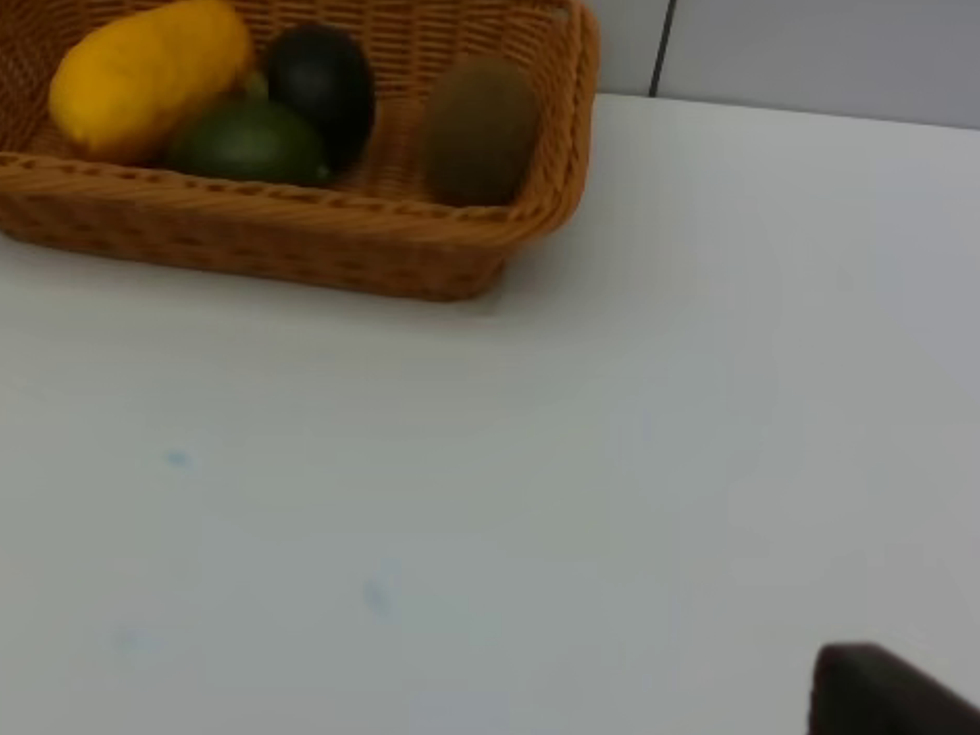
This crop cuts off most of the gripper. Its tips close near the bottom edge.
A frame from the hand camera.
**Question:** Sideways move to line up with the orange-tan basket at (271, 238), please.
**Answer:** 1.2 in to the left.

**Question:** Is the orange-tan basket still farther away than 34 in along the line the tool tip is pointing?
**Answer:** No.

